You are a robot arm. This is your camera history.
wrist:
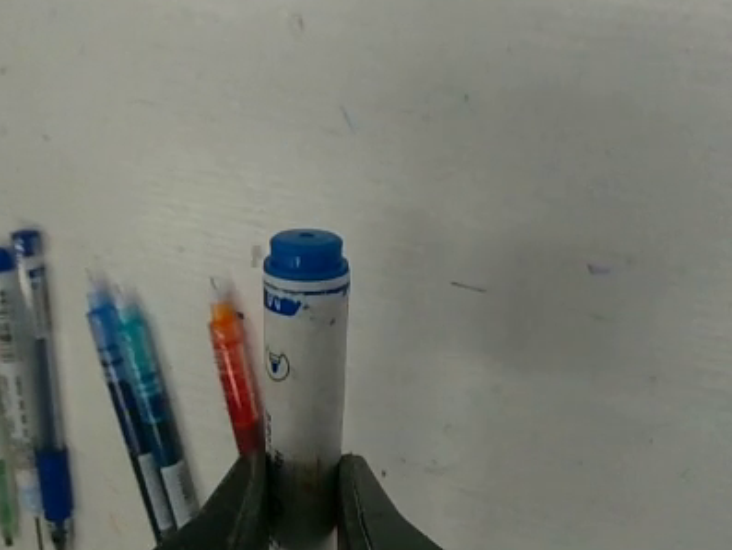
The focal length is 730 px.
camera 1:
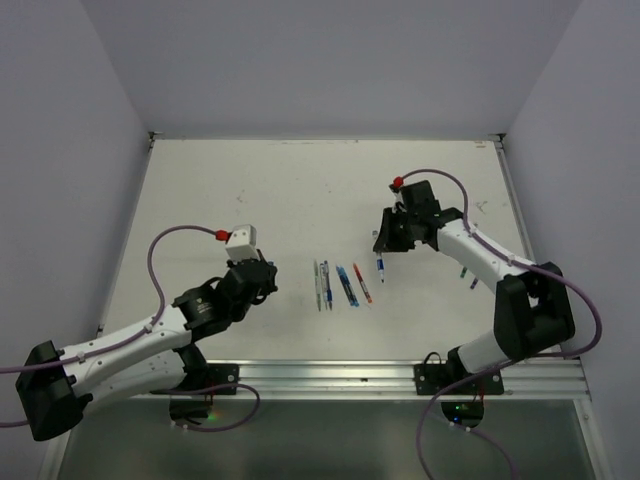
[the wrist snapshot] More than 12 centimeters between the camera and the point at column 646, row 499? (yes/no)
Yes
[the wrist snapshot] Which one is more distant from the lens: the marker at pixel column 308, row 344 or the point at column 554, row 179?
The point at column 554, row 179
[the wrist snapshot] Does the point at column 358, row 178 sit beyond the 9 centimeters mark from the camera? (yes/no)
Yes
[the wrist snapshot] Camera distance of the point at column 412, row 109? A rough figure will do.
19 centimeters
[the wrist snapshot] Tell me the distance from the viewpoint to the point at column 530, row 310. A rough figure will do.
19 centimeters
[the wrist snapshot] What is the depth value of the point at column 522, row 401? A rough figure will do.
20 centimeters
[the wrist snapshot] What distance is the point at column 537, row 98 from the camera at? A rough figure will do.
18 centimeters
